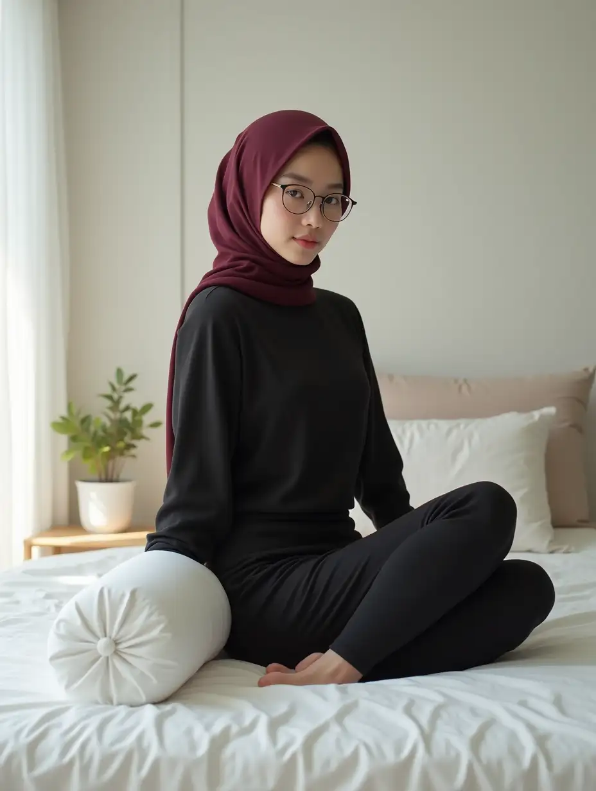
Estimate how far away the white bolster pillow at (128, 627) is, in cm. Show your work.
Endpoints: (49, 631), (229, 631)
True span ≈ 23.6 cm
Span in the image = 229 - 49 = 180 px
Focal length ≈ 880 px
Depth = focal length × true span / span in the image = 880 × 23.6 / 180 = 115.4 cm
